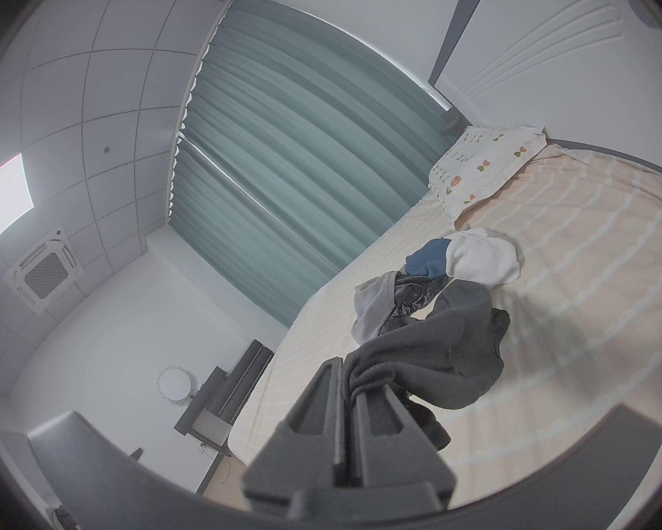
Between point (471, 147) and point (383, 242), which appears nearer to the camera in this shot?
point (471, 147)

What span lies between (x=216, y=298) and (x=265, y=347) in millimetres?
1030

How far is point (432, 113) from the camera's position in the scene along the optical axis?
1.06 m

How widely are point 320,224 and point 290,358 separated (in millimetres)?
1206

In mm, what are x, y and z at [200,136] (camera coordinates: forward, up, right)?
(1690, 1391, -1465)

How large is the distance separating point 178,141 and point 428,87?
2710mm

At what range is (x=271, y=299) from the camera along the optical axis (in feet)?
9.31

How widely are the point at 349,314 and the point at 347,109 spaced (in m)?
1.43

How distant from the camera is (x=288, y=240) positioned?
2.10 m

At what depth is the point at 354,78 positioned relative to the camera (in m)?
1.07

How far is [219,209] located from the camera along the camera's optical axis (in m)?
2.18

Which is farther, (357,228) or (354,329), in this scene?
(357,228)

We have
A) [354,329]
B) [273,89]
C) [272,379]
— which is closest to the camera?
[354,329]

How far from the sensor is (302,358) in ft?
3.21

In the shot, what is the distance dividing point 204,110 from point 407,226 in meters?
2.29

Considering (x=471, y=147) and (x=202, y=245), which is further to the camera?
(x=202, y=245)

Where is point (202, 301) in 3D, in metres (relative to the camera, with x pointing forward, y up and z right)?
(2.686, -0.559, -1.954)

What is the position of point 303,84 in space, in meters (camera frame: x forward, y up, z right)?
(1.185, 1.399, -0.234)

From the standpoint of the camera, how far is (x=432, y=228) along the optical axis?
2.391 ft

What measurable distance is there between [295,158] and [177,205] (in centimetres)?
216.9

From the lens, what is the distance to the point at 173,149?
1848 mm

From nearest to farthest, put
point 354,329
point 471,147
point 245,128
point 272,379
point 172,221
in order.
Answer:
1. point 354,329
2. point 471,147
3. point 272,379
4. point 245,128
5. point 172,221

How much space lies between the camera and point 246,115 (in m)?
1.44
